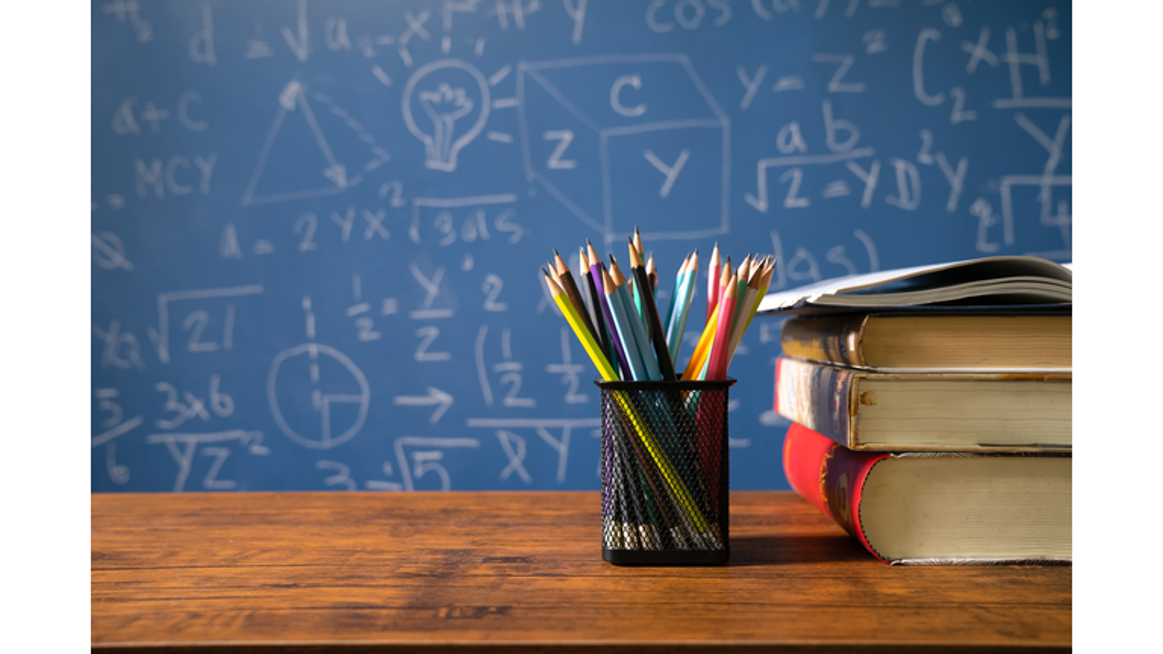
[INFO] longest side of the black mesh pencil holder (m): 0.100
[INFO] the black mesh pencil holder measured width (m): 0.070
[INFO] sensor-to-purple pencil @ [606, 309] distance (m): 0.500
